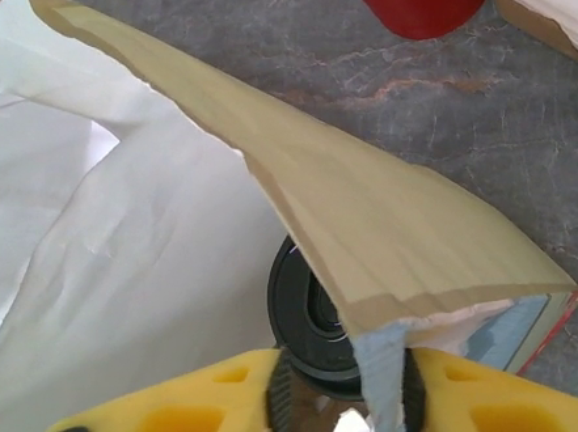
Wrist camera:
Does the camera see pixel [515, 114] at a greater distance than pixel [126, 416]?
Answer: yes
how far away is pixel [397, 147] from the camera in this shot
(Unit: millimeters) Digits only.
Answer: 350
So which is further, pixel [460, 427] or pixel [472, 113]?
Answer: pixel [472, 113]
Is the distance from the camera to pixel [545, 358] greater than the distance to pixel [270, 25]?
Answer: no
